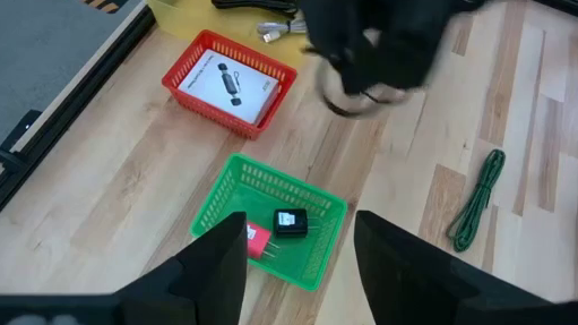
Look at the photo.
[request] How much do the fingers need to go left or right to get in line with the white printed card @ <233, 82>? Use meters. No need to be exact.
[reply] 0.07 m to the left.
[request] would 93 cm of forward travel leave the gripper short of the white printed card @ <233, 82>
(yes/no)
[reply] No.
